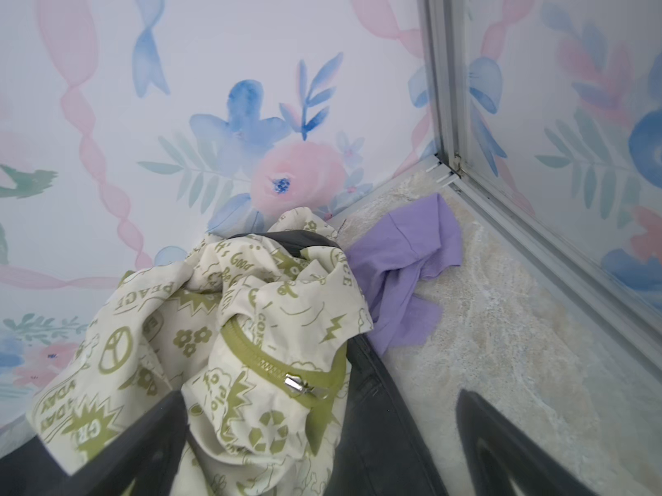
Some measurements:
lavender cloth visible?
Yes.
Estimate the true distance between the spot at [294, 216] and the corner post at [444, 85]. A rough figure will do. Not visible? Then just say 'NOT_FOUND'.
0.25 m.
